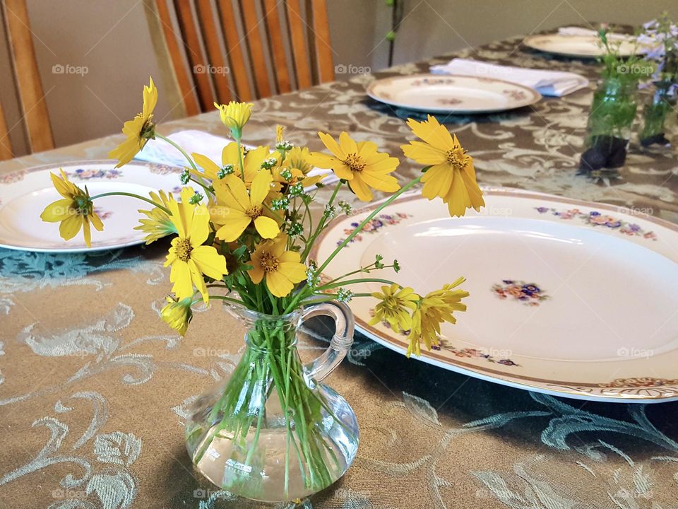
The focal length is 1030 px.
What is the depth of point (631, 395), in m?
0.678
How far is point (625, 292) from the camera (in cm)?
84.0
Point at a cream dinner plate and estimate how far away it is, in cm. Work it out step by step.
Pixel: (452, 94)
Endpoints: (367, 90), (541, 97)
Apparent span = sqrt((541 - 367)^2 + (97 - 90)^2) = 174 px
True span ≈ 22.8 cm
Depth = focal length * true span / apparent span = 1030 * 22.8 / 174 = 135.0 cm
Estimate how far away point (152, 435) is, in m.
0.675
